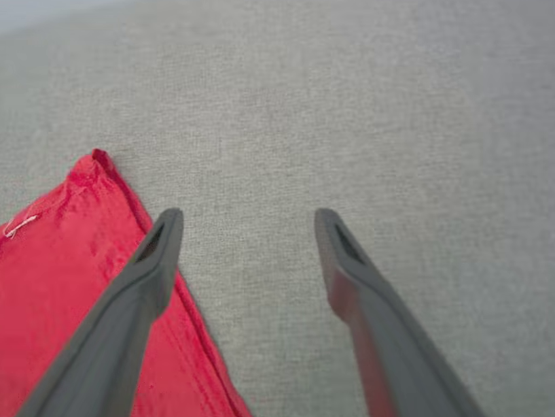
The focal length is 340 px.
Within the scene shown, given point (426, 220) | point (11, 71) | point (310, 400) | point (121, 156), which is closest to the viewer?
point (310, 400)

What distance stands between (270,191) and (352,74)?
0.112 metres

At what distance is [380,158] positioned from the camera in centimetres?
21.5

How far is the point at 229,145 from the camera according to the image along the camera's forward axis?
0.227m

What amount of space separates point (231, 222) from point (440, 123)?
0.487 feet

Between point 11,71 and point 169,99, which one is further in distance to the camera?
point 11,71

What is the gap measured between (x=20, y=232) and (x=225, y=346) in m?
0.162

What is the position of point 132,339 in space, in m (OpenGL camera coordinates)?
(-0.030, -0.027, -0.066)

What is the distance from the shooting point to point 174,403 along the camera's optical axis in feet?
0.549

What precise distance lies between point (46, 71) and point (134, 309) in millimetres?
332

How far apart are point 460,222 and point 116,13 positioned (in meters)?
0.371

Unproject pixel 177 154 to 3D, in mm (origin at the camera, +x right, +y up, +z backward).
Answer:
(-71, 38, -228)

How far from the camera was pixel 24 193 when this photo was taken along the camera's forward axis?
228 mm

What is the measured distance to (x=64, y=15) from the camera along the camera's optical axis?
34.7 cm

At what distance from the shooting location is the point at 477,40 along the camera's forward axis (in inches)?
9.95

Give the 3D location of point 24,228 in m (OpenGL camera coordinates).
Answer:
(-0.175, -0.014, -0.210)

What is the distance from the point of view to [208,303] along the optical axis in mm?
187

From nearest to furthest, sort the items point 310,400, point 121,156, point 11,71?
point 310,400, point 121,156, point 11,71

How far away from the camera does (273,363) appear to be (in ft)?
0.574

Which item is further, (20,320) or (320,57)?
(320,57)

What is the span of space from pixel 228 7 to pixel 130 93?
130 millimetres

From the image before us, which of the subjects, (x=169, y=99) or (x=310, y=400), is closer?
(x=310, y=400)

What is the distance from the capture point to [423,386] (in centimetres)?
6.1
